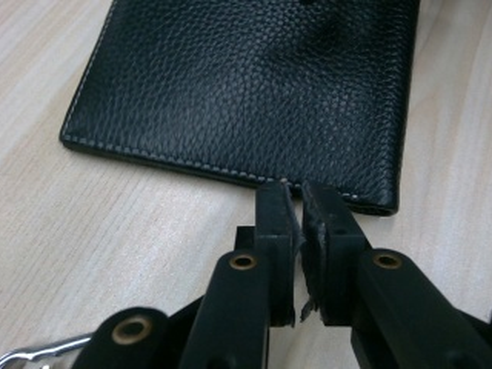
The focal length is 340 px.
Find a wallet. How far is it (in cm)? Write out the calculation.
Position in the image: (242, 91)
Edges: (83, 75), (406, 108)
Apparent size = √((406 − 83)² + (108 − 75)²) = 325 px
Physical size ≈ 11.8 cm
Depth = focal length × physical size / apparent size = 340 × 11.8 / 325 = 12.3 cm
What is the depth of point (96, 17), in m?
0.136
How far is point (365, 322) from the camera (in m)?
0.069
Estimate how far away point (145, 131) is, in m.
0.115
